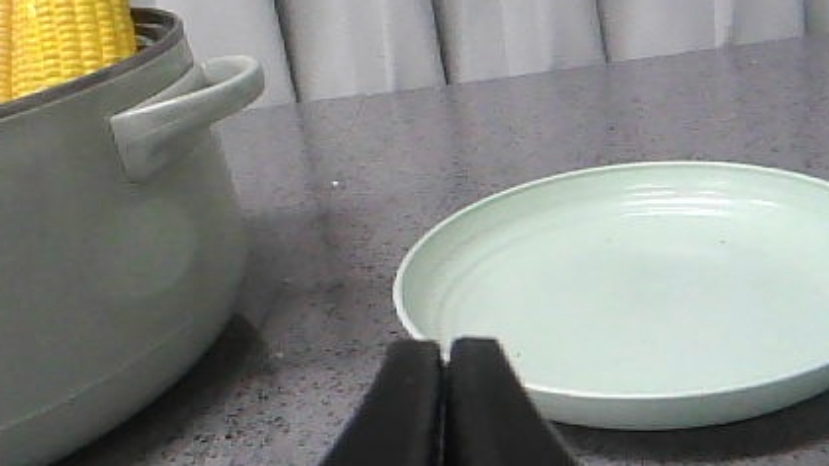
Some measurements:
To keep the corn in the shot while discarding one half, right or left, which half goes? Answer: right
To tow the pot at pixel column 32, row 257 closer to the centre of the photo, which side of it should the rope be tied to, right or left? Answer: right
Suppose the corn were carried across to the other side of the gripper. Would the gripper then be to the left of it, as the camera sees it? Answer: yes
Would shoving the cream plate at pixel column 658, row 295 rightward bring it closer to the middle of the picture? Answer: no
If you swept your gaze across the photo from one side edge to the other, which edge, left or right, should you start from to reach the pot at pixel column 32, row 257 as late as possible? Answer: right
